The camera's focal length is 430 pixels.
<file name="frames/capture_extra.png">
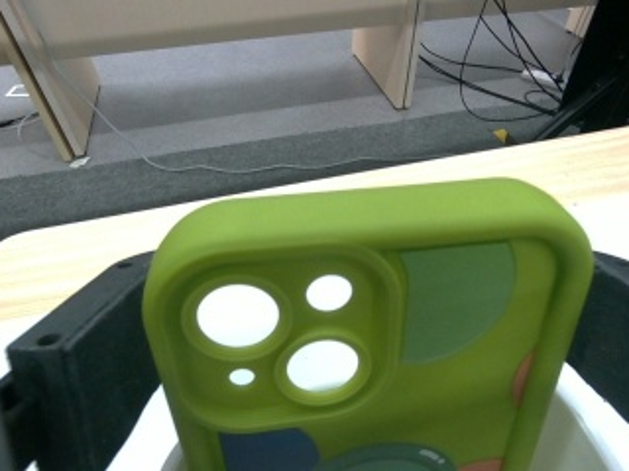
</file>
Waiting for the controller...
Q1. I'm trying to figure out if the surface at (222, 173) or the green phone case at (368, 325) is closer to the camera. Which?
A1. The green phone case at (368, 325) is nearer.

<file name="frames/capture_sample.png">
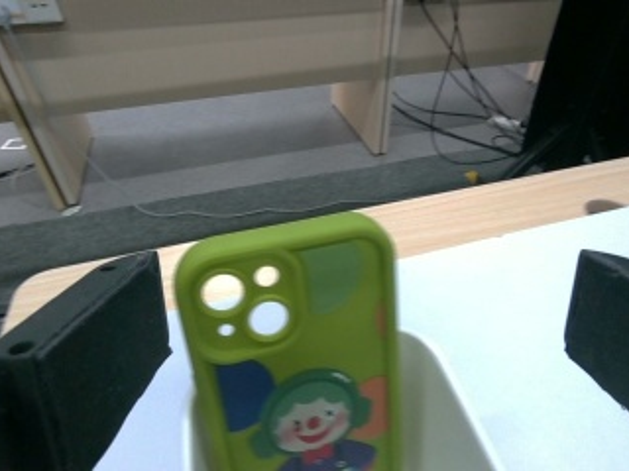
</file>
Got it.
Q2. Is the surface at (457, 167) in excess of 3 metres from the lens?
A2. Nope.

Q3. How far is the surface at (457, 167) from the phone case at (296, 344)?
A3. It comes to 1.68 metres.

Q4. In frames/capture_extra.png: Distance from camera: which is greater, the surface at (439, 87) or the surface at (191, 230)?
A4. The surface at (439, 87) is farther.

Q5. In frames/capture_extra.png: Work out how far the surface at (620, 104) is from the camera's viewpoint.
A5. Roughly 1.17 metres.

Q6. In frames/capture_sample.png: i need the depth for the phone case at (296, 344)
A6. Somewhere near 0.15 metres.

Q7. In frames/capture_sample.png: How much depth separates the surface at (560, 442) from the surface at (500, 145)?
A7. Estimated 1.57 metres.

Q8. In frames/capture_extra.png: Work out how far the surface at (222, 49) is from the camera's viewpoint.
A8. Looks like 2.13 metres.

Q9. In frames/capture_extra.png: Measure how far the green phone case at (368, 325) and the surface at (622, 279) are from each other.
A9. Roughly 0.05 metres.

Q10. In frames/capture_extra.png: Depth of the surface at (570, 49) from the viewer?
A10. About 1.94 metres.

